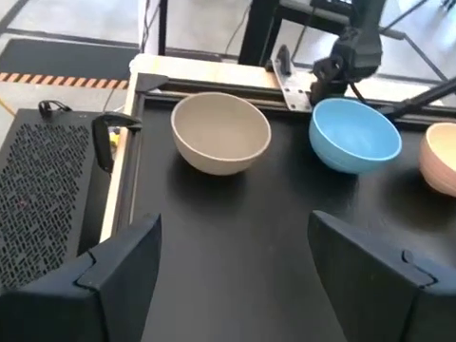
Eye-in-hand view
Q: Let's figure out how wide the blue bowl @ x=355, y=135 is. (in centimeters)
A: approximately 15.0 centimeters
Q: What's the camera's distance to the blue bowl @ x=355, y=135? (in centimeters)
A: approximately 55.1 centimeters
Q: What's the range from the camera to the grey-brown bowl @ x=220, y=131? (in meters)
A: approximately 0.513 meters
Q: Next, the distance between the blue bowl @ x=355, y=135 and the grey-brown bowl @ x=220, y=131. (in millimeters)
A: approximately 247 millimeters
